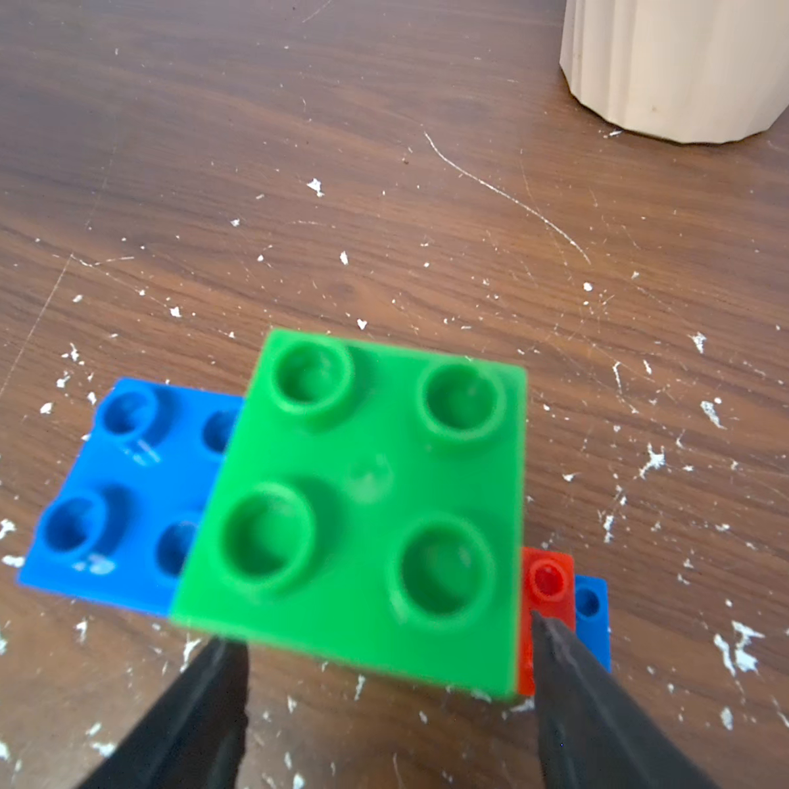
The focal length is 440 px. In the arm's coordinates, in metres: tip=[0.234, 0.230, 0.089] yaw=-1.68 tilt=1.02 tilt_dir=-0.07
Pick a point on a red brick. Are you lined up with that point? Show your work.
Red brick: at (546, 587)
Where the gripper would land if it went straight down: (392, 666)
Offset right in the picture ~ 0.042 m
Offset up in the picture ~ 0.014 m
Picture right, in the arm's axes = (cos(yaw), sin(yaw)) = (cos(-1.68), sin(-1.68)) = (-0.109, -0.994)
Picture up, in the arm's axes = (-sin(yaw), cos(yaw)) = (0.994, -0.109)
Move = offset right * picture right + offset up * picture up = 0.042 * (-0.109, -0.994) + 0.014 * (0.994, -0.109) = (0.009, -0.043) m
Target = tip + move = (0.234, 0.230) + (0.009, -0.043) = (0.243, 0.187) m
Distance to move = sqrt(0.009**2 + (-0.043)**2) = 0.044 m
Lined up (within 0.02 m)? 0.044 >= 0.02, so no
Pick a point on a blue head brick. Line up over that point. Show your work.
Blue head brick: at (127, 492)
Where the gripper would land if it went straight down: (392, 666)
Offset right in the picture ~ -0.034 m
Offset up in the picture ~ 0.016 m
Picture right, in the arm's axes = (cos(yaw), sin(yaw)) = (cos(-1.68), sin(-1.68)) = (-0.109, -0.994)
Picture up, in the arm's axes = (-sin(yaw), cos(yaw)) = (0.994, -0.109)
Move = offset right * picture right + offset up * picture up = -0.034 * (-0.109, -0.994) + 0.016 * (0.994, -0.109) = (0.020, 0.032) m
Target = tip + move = (0.234, 0.230) + (0.020, 0.032) = (0.254, 0.262) m
Distance to move = sqrt(0.020**2 + 0.032**2) = 0.038 m
Lined up to begin with (within 0.02 m)? 0.038 >= 0.02, so no
